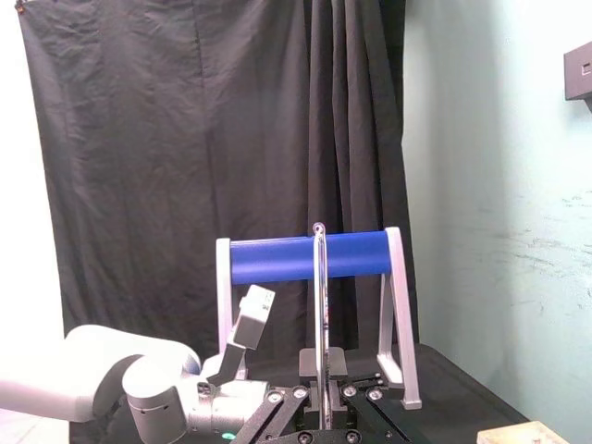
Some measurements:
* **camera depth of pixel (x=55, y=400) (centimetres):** 37
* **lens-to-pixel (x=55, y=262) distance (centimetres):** 144
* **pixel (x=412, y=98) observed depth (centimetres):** 132
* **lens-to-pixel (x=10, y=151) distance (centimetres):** 142
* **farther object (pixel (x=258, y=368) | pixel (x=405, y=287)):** pixel (x=258, y=368)
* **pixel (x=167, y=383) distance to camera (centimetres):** 36
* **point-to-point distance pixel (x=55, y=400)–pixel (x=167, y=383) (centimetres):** 12
